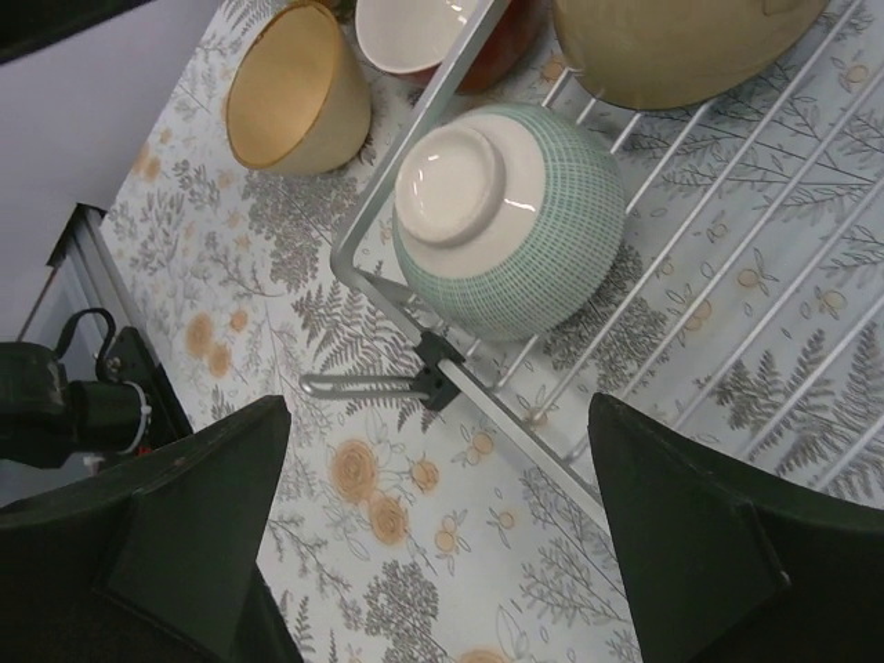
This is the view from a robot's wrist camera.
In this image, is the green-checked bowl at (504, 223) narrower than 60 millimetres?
no
